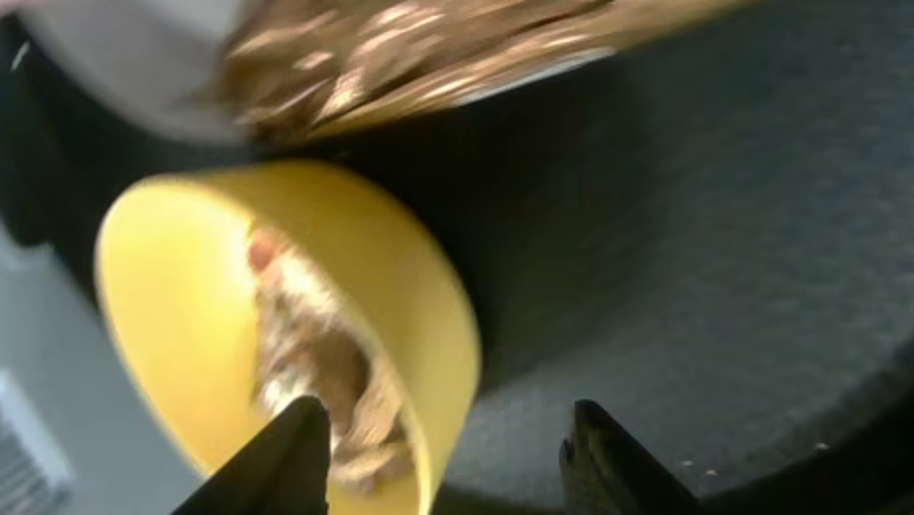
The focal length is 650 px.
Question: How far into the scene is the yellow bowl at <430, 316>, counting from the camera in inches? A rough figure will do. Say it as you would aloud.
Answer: six inches

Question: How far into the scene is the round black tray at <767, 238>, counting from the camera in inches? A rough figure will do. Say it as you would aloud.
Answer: five inches

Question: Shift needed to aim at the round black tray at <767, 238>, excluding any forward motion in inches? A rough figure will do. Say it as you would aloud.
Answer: right three inches / up zero inches

